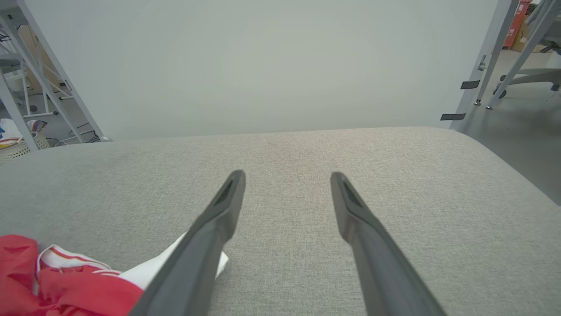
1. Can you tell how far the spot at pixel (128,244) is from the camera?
24.9cm
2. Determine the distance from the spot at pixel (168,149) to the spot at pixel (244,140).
15.1cm
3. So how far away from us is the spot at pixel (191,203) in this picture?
29.2cm
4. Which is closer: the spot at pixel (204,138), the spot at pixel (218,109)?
the spot at pixel (204,138)
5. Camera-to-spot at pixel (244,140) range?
44.2cm
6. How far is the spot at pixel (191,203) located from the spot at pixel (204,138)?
20.4cm
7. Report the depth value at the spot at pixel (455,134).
42.7cm
